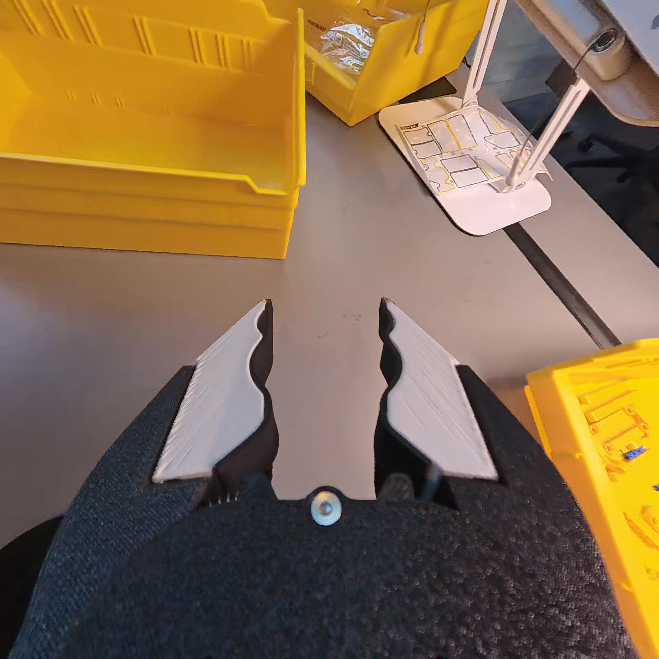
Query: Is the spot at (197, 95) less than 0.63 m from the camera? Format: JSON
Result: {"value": true}
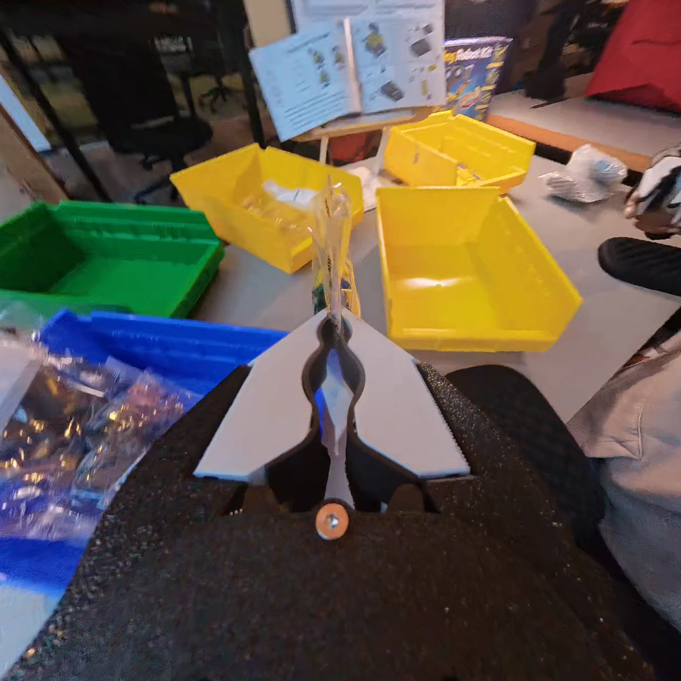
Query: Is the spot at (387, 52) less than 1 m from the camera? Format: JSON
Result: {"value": true}
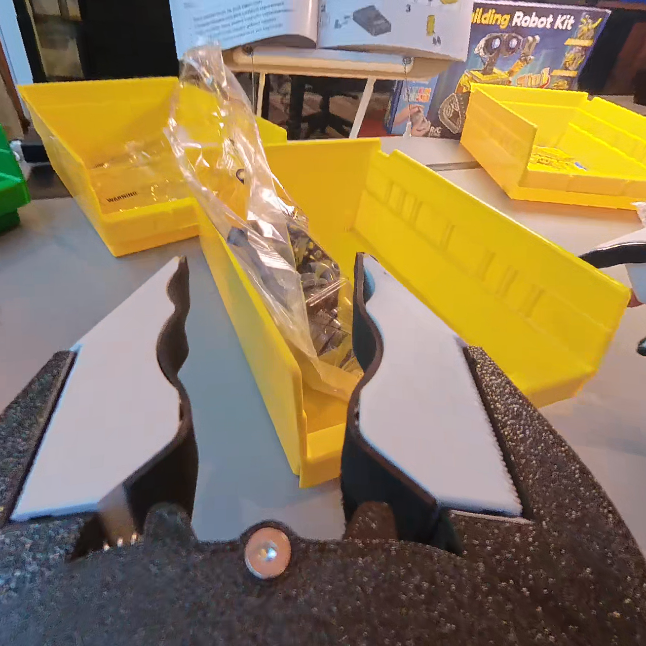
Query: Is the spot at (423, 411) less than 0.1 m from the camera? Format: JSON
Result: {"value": true}
